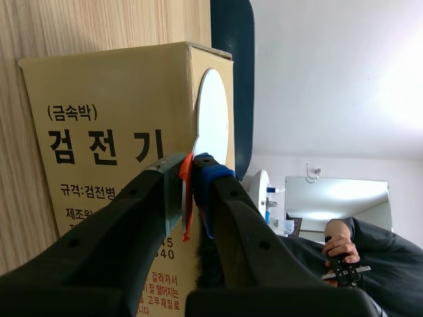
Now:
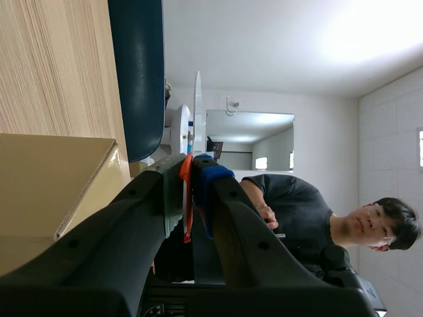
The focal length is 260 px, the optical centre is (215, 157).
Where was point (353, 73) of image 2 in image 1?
out of view
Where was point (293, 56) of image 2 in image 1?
[381, 115]
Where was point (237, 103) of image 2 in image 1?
[318, 169]
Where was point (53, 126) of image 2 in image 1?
hidden
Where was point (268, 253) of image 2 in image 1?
on the gripper
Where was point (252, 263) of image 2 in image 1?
on the gripper
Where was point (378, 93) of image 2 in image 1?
out of view
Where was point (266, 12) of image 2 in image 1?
[347, 72]
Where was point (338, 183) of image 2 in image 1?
out of view
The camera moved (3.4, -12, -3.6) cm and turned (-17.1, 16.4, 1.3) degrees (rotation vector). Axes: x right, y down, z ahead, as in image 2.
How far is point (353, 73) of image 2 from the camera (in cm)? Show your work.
In image 1: out of view, so can't triangulate
Depth by eye ≈ 214.9 cm
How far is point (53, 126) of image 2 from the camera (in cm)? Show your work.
In image 1: hidden, so can't triangulate
Depth by eye ≈ 28.9 cm
